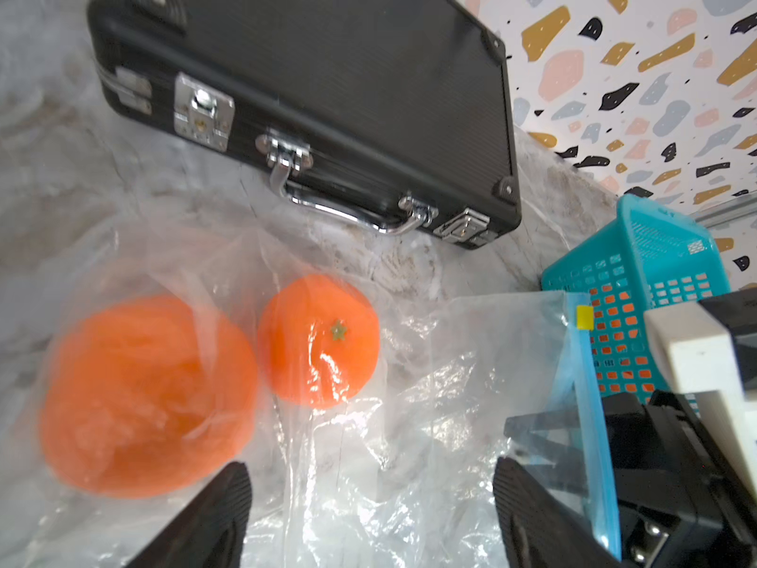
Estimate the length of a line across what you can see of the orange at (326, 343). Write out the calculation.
True size ≈ 7.2 cm
Endpoints: (258, 326), (378, 356)
Size in pixels = √((378 − 258)² + (356 − 326)²) = 124 px
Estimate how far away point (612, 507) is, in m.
0.148
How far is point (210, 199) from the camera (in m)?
0.200
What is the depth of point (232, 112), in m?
0.172
